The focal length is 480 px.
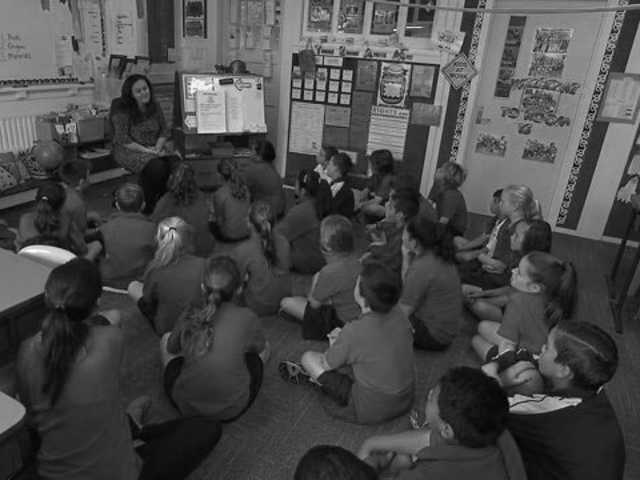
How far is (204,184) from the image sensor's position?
16.5ft

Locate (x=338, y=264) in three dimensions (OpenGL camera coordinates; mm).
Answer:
(89, -126, -2476)

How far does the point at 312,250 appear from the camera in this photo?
3.39m

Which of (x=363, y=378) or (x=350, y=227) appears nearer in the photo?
(x=363, y=378)

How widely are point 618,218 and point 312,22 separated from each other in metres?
3.54

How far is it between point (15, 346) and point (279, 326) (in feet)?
4.93

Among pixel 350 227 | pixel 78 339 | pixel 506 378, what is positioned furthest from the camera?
pixel 350 227

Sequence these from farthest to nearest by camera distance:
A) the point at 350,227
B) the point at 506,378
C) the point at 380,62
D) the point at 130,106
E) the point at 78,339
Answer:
1. the point at 380,62
2. the point at 130,106
3. the point at 350,227
4. the point at 506,378
5. the point at 78,339

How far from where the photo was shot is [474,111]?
15.8ft

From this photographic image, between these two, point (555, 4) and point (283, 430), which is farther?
point (555, 4)

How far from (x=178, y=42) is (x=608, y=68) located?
428 cm

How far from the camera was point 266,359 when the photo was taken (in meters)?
2.35

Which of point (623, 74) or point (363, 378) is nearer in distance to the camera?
point (363, 378)

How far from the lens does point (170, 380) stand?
199cm

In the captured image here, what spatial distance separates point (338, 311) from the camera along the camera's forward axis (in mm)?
2589

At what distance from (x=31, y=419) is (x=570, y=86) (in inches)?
190

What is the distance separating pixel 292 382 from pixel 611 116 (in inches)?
151

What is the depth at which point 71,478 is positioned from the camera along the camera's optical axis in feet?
4.47

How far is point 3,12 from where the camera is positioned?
3.86 meters

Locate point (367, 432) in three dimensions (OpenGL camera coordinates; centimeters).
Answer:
(20, -83, -211)

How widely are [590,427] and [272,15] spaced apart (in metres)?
5.05

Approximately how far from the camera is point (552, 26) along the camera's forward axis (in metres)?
4.44

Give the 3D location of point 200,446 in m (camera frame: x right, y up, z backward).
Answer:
(-0.43, -0.74, -1.72)
